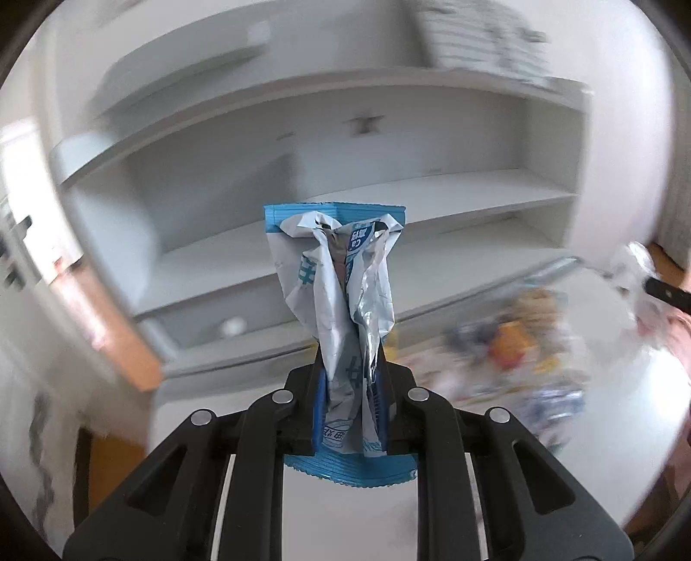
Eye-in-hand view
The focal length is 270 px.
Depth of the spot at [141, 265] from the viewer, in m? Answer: 0.297 metres
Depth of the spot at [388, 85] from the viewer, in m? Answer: 0.310 metres
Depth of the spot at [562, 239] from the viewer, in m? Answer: 0.407 metres
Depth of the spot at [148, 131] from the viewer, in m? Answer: 0.162 metres
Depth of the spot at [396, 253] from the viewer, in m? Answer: 0.455 metres
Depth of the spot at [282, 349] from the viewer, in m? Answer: 0.324 metres
